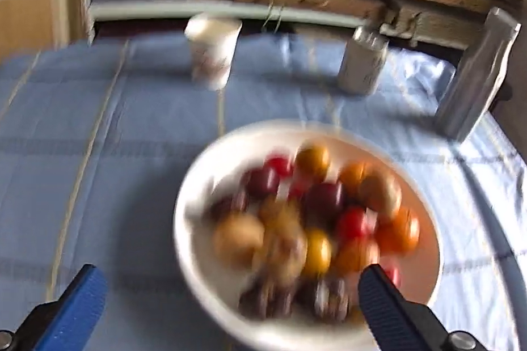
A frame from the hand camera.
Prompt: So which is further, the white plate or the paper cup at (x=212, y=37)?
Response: The paper cup.

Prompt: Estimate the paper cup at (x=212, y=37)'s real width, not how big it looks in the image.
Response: 6.1 cm.

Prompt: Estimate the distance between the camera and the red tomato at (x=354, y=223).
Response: 28.1 cm.

